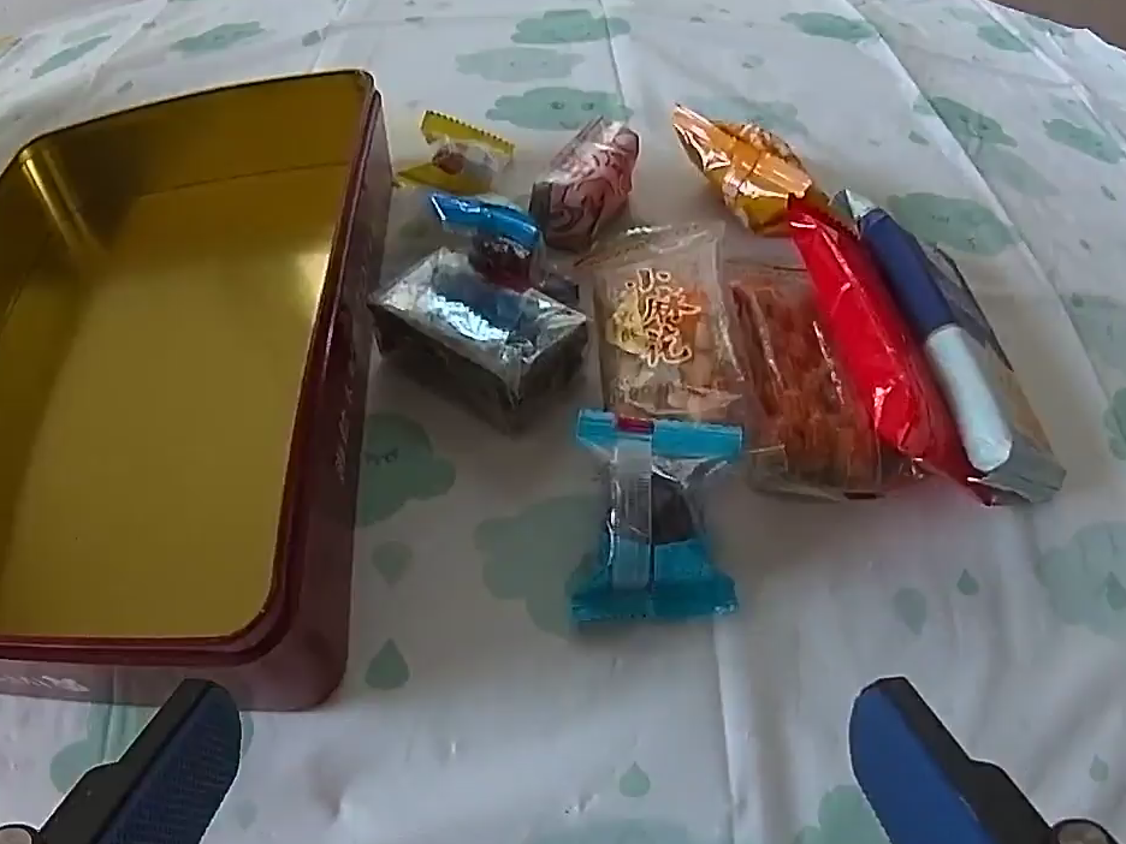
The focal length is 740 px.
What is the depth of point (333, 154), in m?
0.299
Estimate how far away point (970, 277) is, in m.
0.272
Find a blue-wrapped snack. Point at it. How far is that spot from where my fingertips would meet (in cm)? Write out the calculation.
Where the fingertips would meet: pixel (546, 667), depth ≈ 13.1 cm
Blue-wrapped snack: pixel (656, 566), depth ≈ 18.7 cm
Ahead = object depth − fingertip depth = 18.7 − 13.1 = 5.6 cm
Right of the fingertips ≈ 2.8 cm
Down from the fingertips ≈ -1.1 cm
Total distance = √(ahead² + right² + down²) = √(5.6² + 2.8² + (-1.1)²) = 6.4 cm
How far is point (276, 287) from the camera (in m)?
0.265
